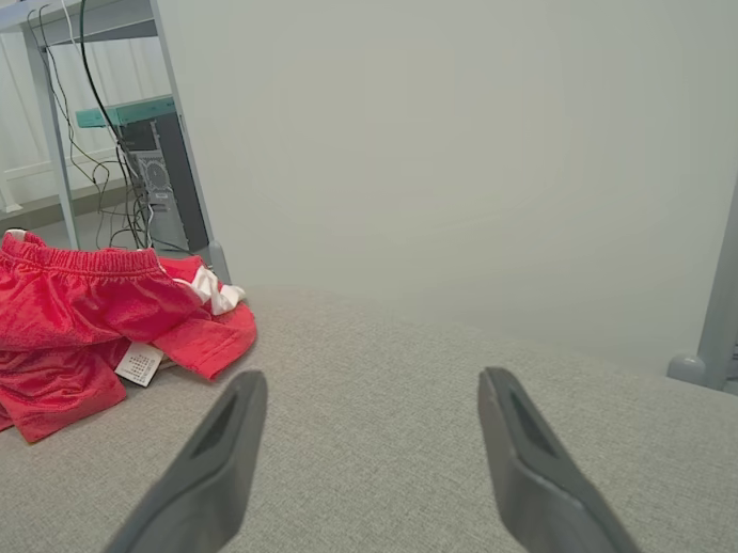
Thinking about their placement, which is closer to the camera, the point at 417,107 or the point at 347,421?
the point at 347,421

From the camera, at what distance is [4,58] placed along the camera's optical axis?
8.014 ft

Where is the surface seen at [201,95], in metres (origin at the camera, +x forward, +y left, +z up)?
(1.047, 0.322, 0.343)

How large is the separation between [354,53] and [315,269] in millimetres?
389

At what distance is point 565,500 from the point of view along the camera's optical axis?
0.233 feet

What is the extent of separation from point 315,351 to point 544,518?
36.5 cm

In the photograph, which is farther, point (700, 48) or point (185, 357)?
point (700, 48)

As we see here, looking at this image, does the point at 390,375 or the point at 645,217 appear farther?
the point at 645,217

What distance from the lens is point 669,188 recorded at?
564 millimetres

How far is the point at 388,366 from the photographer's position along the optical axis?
394 millimetres

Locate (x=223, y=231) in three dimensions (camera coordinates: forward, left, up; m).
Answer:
(1.169, 0.321, 0.097)

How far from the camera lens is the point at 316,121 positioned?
2.848ft

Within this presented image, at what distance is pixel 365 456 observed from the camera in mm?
295

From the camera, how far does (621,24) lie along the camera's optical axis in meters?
0.548

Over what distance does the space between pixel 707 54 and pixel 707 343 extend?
300 mm

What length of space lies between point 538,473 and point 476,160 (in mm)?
661

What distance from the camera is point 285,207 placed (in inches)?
39.41

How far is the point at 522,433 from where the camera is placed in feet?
0.273

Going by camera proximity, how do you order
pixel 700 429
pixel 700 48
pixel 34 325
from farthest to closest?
pixel 700 48 → pixel 34 325 → pixel 700 429

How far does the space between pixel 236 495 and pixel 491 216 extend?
2.205 ft

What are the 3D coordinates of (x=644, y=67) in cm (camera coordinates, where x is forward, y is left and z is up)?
(54.5, -27.2, 20.5)

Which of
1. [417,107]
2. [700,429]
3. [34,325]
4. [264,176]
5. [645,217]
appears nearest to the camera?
[700,429]

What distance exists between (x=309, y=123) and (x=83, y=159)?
5.839 feet
